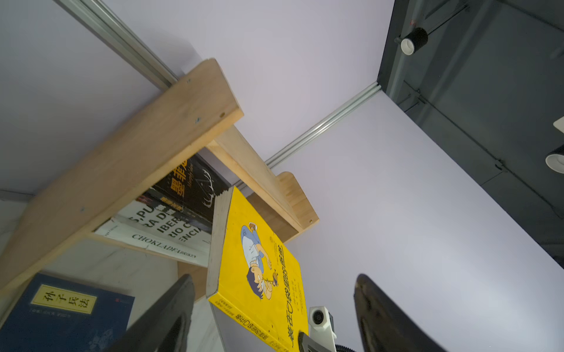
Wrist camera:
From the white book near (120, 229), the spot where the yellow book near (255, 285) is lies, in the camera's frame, 8.2 inches to the right, 1.5 inches down and 2.9 inches back.
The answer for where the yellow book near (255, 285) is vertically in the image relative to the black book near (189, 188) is down.
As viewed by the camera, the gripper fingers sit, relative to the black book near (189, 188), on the right.
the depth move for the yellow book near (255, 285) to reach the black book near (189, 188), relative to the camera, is farther
